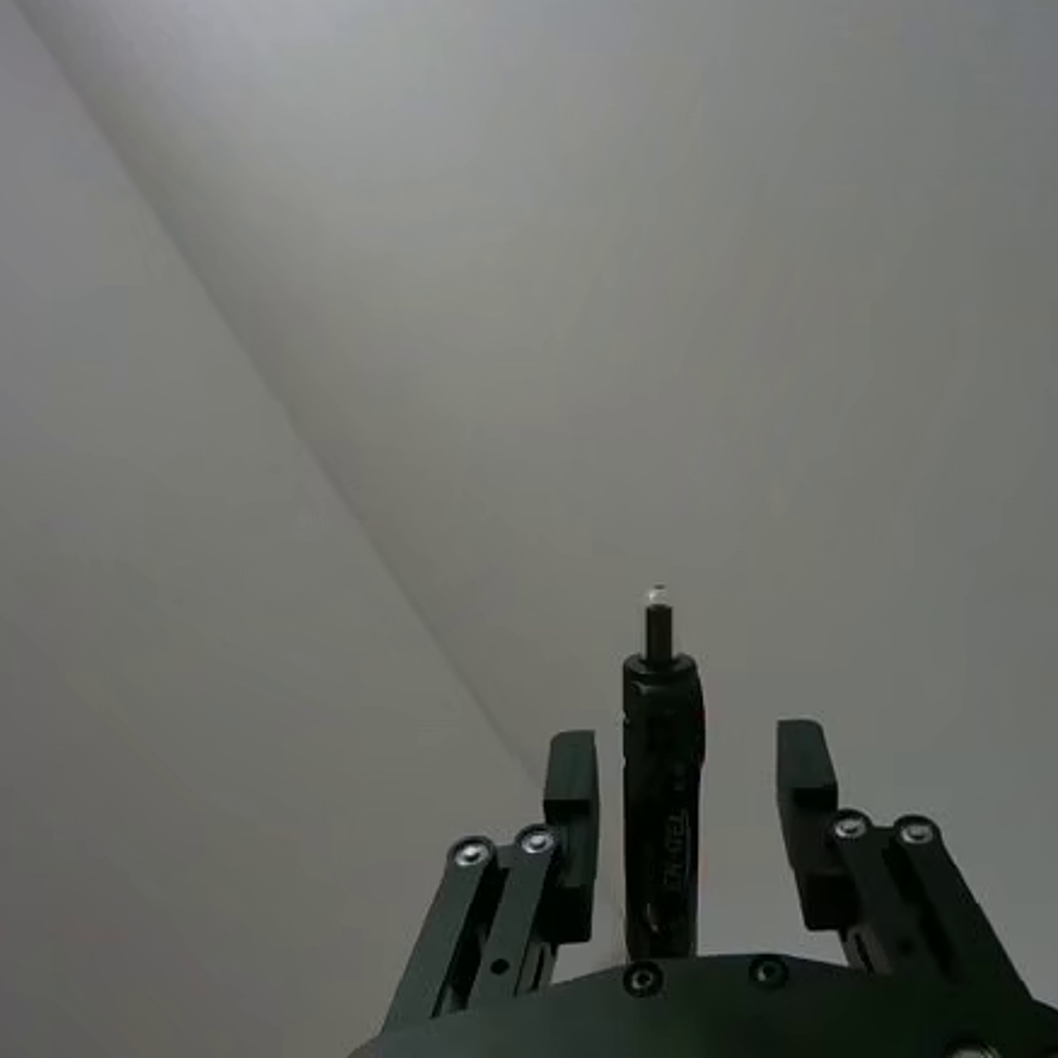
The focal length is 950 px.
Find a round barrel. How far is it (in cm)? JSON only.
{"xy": [660, 769], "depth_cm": 14.8}
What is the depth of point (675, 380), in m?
0.478
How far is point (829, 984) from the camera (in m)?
0.106
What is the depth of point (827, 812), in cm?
15.3
